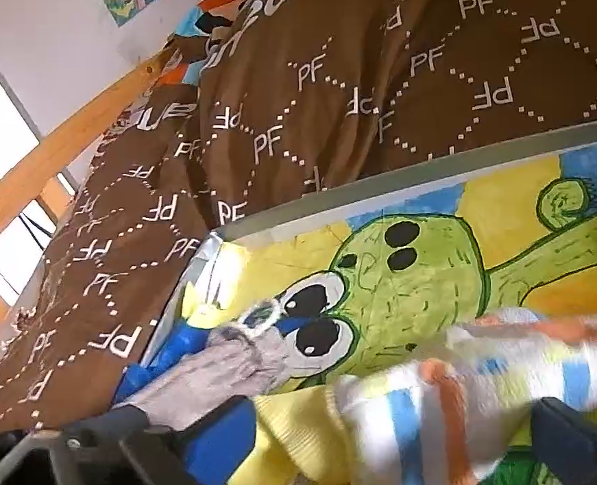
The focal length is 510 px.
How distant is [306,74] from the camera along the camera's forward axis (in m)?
0.464

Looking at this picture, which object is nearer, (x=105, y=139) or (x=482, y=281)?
(x=482, y=281)

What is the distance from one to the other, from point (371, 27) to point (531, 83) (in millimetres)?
163

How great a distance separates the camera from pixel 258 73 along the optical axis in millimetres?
505

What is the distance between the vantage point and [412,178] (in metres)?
0.347

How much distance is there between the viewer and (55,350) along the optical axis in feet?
1.179

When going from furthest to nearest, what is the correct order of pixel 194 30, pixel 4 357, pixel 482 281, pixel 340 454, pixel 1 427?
1. pixel 194 30
2. pixel 4 357
3. pixel 1 427
4. pixel 482 281
5. pixel 340 454

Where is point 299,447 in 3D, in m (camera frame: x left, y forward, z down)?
(0.002, 0.183, 0.077)

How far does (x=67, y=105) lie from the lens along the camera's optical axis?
4.328ft

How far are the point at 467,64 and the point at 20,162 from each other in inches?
23.24

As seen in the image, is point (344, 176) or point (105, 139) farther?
point (105, 139)

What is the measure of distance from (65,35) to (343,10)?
103.4cm

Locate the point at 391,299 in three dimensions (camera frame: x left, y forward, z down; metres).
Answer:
(-0.056, 0.306, 0.035)

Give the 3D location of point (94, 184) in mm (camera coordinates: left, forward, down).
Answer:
(262, 611, -76)

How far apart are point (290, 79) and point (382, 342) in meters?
0.294

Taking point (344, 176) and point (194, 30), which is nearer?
point (344, 176)

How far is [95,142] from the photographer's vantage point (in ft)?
2.540

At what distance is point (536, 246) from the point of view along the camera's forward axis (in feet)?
0.901

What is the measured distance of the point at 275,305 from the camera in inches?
14.16

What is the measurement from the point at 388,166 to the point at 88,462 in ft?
1.130

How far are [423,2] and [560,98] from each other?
6.11 inches

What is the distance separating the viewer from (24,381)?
0.359 metres

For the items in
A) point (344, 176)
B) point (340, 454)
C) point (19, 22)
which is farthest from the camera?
point (19, 22)
